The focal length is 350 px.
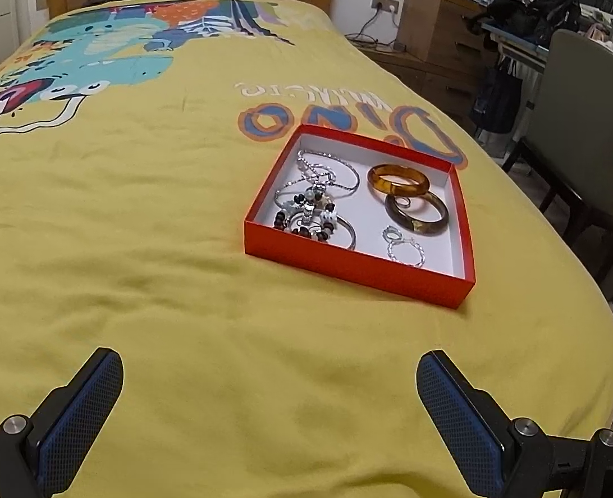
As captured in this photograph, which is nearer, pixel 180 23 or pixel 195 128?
pixel 195 128

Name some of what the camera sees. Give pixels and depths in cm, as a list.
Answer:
- yellow printed bedspread (161,261): 27.4 cm

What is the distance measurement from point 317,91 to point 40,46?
1.143 meters

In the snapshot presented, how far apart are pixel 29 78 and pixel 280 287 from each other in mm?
891

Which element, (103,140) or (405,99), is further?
(405,99)

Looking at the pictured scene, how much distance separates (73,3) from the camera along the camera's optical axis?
1.183m

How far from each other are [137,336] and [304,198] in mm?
212

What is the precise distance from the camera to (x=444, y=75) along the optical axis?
62.72 inches

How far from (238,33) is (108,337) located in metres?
1.114

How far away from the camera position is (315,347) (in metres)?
0.238

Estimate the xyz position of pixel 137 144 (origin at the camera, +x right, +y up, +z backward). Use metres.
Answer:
(-0.215, 0.137, -0.395)

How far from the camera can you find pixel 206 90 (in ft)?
1.810

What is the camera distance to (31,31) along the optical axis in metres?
1.237

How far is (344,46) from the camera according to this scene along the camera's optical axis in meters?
1.127

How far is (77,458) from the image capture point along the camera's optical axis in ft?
0.203

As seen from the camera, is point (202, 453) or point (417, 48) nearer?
point (202, 453)

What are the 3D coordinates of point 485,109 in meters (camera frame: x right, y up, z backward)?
(0.927, 0.698, -1.495)

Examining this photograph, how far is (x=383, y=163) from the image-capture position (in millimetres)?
429
